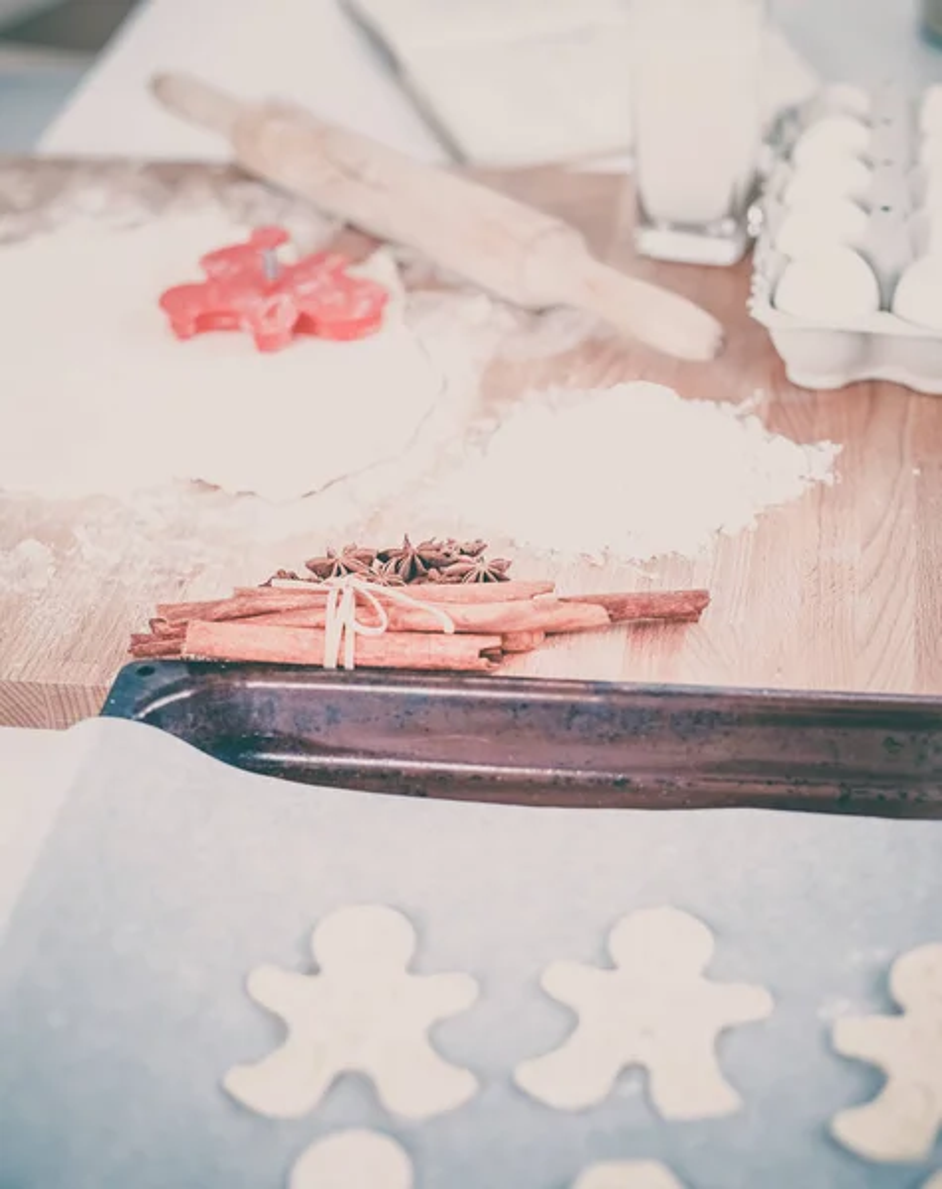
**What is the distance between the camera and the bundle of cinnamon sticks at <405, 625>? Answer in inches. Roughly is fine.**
Maybe 35 in.

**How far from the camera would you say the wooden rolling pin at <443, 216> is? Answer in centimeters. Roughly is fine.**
Roughly 111 cm.

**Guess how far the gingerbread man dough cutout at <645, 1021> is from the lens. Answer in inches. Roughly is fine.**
Close to 31 in.

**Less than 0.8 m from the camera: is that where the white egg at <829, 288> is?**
Nope

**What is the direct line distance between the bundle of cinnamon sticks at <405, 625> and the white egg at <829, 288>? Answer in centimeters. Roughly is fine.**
My estimate is 26 cm.

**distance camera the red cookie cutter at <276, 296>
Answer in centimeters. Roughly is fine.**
108 cm, roughly.

